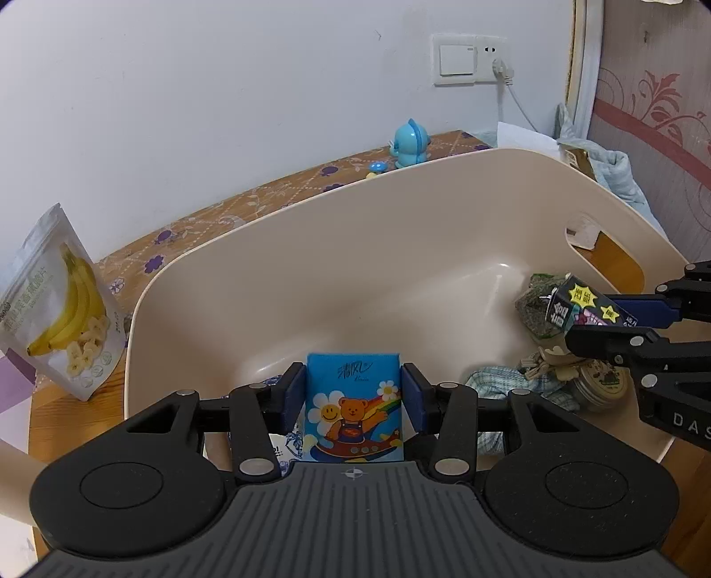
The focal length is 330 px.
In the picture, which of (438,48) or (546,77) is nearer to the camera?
(438,48)

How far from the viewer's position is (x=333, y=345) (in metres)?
0.257

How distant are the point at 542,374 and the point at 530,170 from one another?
15.2 cm

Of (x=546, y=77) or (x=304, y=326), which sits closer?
(x=304, y=326)

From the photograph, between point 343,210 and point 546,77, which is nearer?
point 343,210

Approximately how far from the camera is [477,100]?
0.490 m

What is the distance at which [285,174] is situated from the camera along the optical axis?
45.4cm

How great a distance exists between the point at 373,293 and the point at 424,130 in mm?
258

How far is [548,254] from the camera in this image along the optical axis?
0.807ft

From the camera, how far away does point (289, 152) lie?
17.07 inches

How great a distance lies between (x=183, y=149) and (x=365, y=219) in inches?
12.14

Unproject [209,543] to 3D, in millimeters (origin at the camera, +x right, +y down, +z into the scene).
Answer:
(-23, 41, 38)

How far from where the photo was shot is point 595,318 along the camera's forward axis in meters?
0.139

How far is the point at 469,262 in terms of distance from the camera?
279 mm

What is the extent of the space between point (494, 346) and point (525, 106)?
56.5 centimetres

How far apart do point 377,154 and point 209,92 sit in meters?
0.259

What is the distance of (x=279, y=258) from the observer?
0.202 meters

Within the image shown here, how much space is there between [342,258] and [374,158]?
29.6cm

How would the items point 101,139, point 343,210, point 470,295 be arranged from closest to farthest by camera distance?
point 343,210
point 470,295
point 101,139

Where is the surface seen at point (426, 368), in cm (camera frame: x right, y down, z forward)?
(5.3, 5.7, 23.7)

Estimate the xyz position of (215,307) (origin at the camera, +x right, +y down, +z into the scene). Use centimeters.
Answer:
(-8.9, 1.0, 19.8)

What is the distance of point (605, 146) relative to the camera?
21.41 inches

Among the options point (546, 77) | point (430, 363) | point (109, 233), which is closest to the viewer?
point (430, 363)
